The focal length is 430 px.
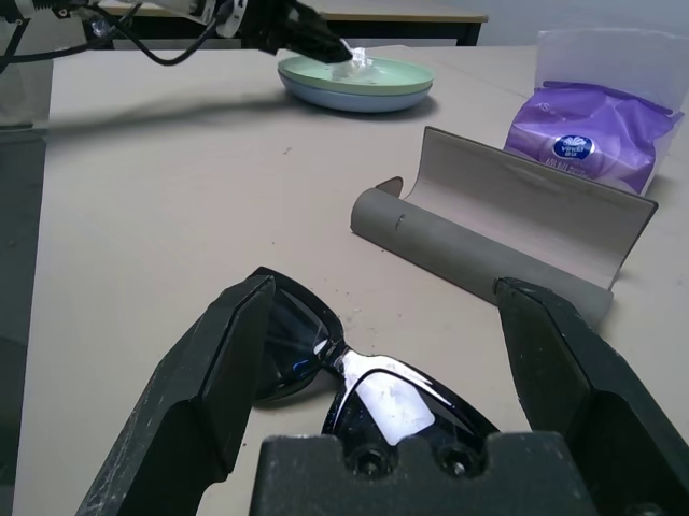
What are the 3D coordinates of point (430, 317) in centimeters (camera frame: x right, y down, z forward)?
(4.6, 3.2, 22.0)

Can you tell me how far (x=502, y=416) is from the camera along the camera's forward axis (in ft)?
0.58

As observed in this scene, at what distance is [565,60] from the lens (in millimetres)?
359

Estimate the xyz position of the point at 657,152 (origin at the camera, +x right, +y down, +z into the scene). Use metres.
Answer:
(0.240, -0.079, 0.320)

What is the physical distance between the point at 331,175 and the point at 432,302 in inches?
6.11

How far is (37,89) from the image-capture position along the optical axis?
7.627ft

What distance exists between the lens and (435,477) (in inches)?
2.20

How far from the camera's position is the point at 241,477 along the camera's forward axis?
144 millimetres

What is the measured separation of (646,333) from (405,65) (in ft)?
1.50

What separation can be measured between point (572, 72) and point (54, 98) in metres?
0.49

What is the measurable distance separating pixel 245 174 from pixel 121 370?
7.53 inches

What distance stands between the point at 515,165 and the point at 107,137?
327mm

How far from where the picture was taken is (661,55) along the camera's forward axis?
1.027 ft

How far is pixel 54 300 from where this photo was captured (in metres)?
0.20

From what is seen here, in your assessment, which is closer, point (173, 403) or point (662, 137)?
point (173, 403)

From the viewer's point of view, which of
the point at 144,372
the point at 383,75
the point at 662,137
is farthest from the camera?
the point at 383,75

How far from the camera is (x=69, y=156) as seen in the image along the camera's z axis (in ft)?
1.06

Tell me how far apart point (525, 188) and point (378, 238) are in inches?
4.11

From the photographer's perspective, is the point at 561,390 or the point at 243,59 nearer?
the point at 561,390

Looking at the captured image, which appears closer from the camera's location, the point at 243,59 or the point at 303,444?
the point at 303,444

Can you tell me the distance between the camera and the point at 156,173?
31.5 cm

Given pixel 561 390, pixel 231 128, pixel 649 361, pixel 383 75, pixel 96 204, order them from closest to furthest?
1. pixel 561 390
2. pixel 649 361
3. pixel 96 204
4. pixel 231 128
5. pixel 383 75

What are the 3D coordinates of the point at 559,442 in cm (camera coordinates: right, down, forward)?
(3.2, 2.7, 6.1)
